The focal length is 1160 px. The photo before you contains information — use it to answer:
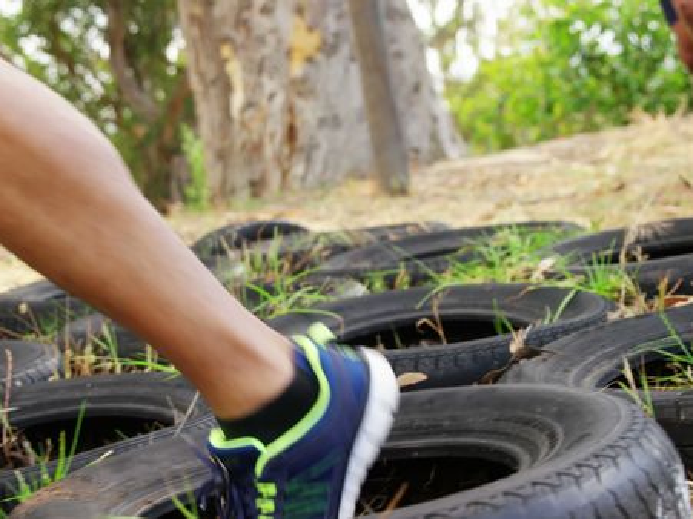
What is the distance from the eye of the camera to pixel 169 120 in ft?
50.3

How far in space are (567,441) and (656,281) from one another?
5.36 ft

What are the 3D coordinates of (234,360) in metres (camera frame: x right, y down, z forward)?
(-0.14, 0.13, 1.49)

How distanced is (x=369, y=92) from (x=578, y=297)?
13.8 feet

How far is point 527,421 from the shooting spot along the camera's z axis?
5.91 feet

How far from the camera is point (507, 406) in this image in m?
1.85

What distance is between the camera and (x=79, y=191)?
55.9 inches

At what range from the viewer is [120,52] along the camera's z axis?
50.2ft

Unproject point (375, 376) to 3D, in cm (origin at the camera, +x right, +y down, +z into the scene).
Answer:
(4, 17, 168)

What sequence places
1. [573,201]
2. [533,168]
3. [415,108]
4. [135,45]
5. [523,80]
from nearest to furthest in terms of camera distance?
1. [573,201]
2. [533,168]
3. [415,108]
4. [523,80]
5. [135,45]

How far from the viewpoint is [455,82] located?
18878 mm

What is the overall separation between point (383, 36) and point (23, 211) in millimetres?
5664

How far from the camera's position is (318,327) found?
1727 millimetres

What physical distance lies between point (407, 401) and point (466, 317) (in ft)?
3.82

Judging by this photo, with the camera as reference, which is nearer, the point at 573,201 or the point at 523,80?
the point at 573,201

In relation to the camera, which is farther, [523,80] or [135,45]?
[135,45]

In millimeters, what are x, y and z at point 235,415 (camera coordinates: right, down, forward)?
(-145, 205, 1522)

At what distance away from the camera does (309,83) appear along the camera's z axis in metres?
8.73

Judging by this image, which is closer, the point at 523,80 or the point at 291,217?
the point at 291,217

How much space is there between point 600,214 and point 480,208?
3.86ft

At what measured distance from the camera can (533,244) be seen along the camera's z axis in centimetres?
408

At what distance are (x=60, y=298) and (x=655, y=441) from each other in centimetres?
292

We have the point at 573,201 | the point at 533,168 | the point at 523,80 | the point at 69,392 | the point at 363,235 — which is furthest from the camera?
the point at 523,80
